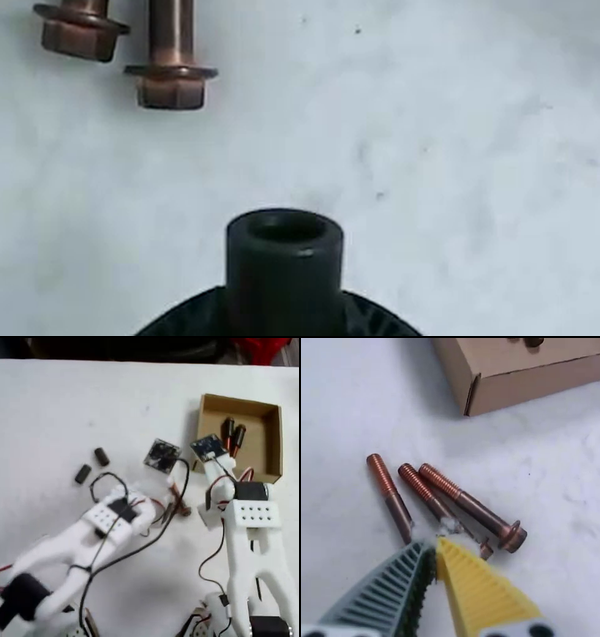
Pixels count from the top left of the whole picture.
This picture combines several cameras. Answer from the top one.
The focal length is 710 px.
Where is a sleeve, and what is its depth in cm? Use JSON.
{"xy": [281, 259], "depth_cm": 11.1}
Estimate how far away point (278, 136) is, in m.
0.17
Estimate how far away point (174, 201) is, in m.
0.17
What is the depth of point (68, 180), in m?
0.17
